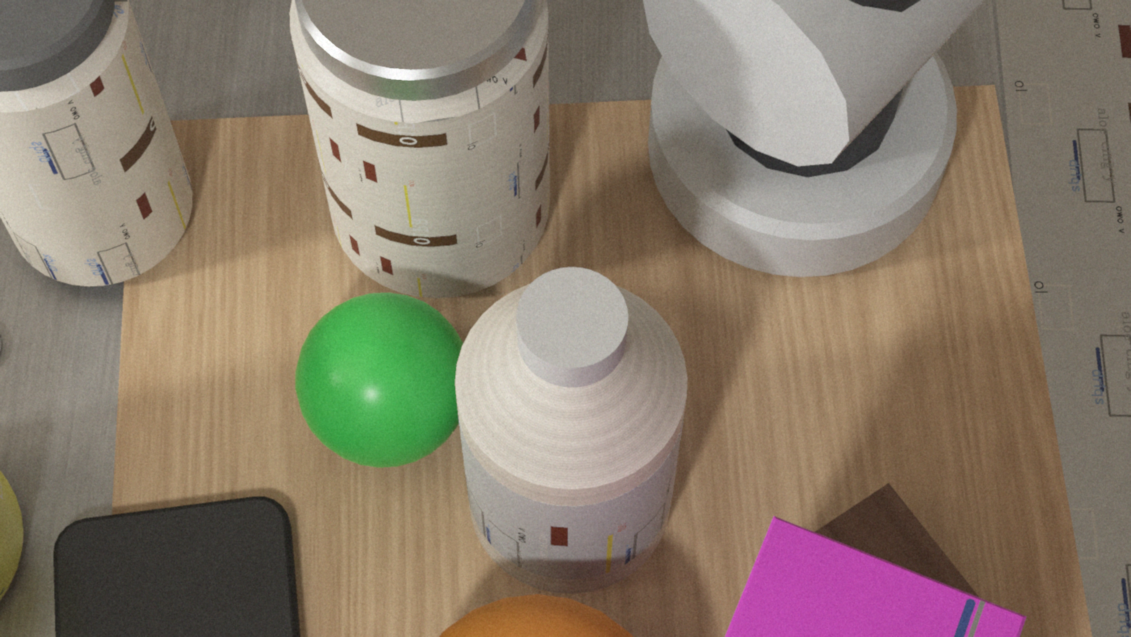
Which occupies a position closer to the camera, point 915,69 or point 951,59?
point 915,69

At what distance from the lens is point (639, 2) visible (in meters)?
0.729

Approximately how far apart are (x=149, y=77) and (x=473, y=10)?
0.390 feet

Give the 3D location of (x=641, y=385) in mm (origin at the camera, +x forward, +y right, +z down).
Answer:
(536, 21, 19)

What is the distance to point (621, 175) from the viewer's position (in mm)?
693

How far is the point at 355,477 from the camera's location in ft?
2.106

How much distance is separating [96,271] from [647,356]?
0.218 m

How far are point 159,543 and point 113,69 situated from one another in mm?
154

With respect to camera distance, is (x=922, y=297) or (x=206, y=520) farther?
(x=922, y=297)

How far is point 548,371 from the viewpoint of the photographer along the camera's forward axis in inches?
20.30

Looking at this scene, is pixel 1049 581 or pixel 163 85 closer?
pixel 1049 581

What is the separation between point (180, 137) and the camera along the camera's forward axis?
0.699m

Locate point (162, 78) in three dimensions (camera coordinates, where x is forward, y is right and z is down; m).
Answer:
(0.714, -0.149, -0.089)

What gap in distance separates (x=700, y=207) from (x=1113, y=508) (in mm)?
1052

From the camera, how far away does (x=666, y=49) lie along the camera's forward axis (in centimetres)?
61.4

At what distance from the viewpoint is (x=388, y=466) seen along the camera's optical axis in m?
0.621

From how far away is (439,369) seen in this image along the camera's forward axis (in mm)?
606
